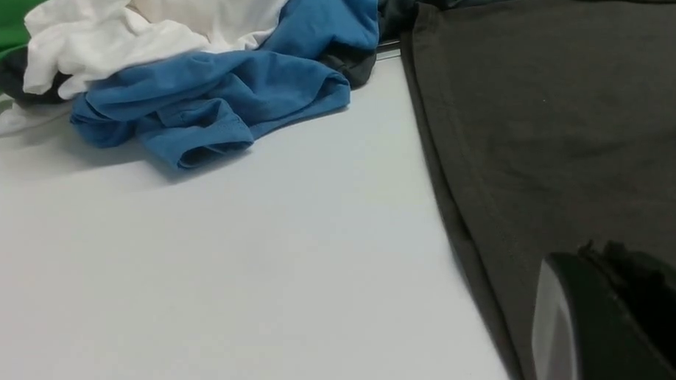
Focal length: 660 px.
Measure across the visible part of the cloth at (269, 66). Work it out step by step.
Physical span ~ 20.8 cm
Edges: (141, 140), (376, 6)
Span in the image = sqrt((376 - 141)**2 + (140 - 6)**2) = 271 px
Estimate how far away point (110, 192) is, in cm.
44.0
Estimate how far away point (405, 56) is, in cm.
53.7
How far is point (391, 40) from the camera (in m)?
0.563
